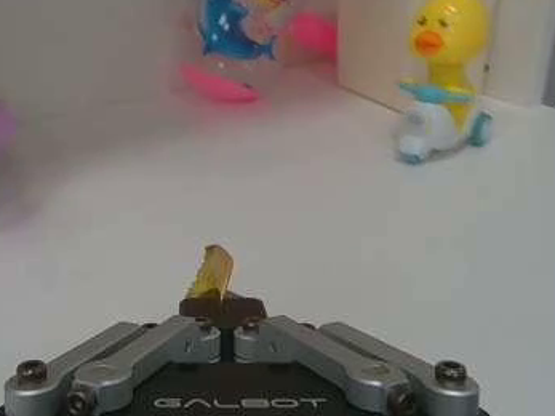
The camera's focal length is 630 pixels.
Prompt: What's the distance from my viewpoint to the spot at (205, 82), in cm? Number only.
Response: 58.4

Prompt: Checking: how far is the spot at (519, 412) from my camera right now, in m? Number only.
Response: 0.277

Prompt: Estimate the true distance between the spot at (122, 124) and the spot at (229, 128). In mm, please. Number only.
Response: 100

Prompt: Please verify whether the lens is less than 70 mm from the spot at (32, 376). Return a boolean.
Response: False

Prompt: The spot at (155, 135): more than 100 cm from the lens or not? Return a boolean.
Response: False

